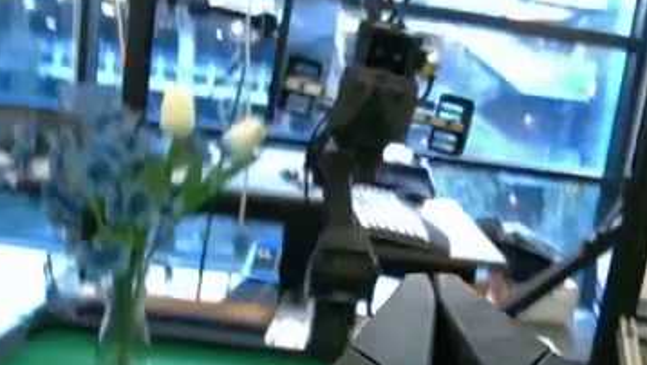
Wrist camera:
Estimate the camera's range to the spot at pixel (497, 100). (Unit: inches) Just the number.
139.0
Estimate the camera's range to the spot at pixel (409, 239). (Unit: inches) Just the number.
43.6
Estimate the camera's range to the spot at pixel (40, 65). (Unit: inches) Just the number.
133.8
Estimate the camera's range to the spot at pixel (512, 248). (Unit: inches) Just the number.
130.8
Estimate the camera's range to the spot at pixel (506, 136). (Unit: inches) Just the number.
140.4
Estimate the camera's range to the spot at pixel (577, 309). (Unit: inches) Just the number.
132.4
